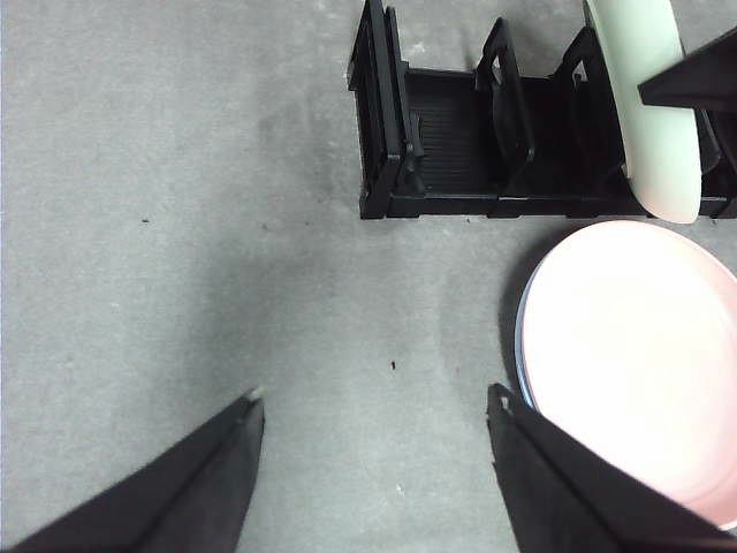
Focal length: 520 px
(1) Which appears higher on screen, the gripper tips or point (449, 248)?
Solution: Point (449, 248).
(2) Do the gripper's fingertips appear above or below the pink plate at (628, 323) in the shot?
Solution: Below.
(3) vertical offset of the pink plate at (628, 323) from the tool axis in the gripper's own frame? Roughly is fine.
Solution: 4 in down.
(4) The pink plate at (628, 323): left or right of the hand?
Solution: Right.
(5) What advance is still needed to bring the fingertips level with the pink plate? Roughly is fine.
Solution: 9 in.
